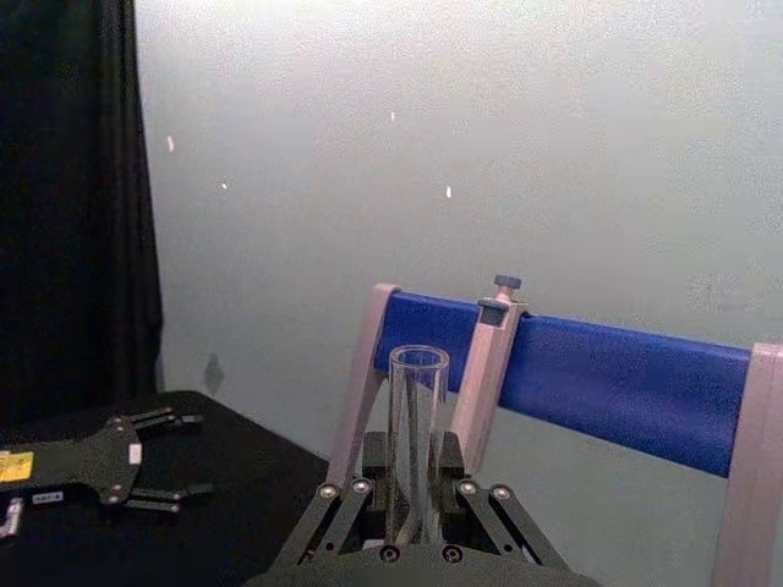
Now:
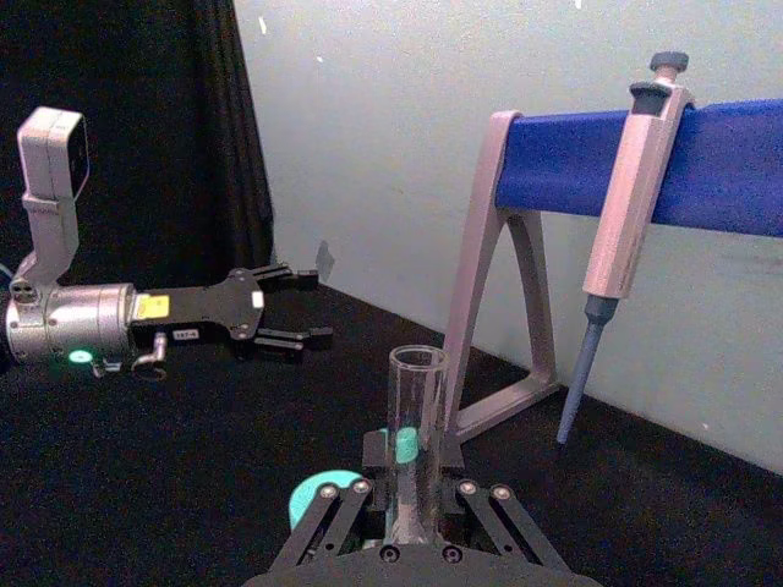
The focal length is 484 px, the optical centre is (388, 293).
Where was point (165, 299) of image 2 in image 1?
[29, 456]
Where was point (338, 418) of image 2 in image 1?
[212, 571]
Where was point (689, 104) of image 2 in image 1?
[524, 313]
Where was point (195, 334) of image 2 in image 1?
[58, 496]
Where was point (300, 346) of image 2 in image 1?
[176, 508]
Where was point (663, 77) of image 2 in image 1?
[503, 294]
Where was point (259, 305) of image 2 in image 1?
[137, 460]
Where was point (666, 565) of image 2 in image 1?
out of view
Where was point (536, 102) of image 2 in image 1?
[416, 263]
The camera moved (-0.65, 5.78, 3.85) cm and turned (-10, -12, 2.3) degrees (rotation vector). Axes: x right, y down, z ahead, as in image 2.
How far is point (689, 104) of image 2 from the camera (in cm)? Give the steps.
Match in image 1: (524, 313)
Lens distortion: small
With the camera's turn undone = (524, 313) rotated by (10, 12, -2.3) degrees = (643, 218)
Parallax in y = 218 - 104 = 114 px
Pixels from centre = 218 - 293 = -75 px
Depth = (focal length * move down - pixels from centre * move ahead) / parallax = (484 * 5.78 - (-75) * 3.85) / 114 = (2797.52 - (-288.75)) / 114 = 3086.27 / 114 = 27.1 cm
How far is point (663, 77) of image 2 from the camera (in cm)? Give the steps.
Match in image 1: (503, 294)
Lens distortion: small
With the camera's turn undone = (503, 294) rotated by (10, 12, -2.3) degrees = (619, 198)
Parallax in y = 198 - 77 = 121 px
Pixels from centre = 198 - 293 = -95 px
Depth = (focal length * move down - pixels from centre * move ahead) / parallax = (484 * 5.78 - (-95) * 3.85) / 121 = (2797.52 - (-365.75)) / 121 = 3163.27 / 121 = 26.1 cm
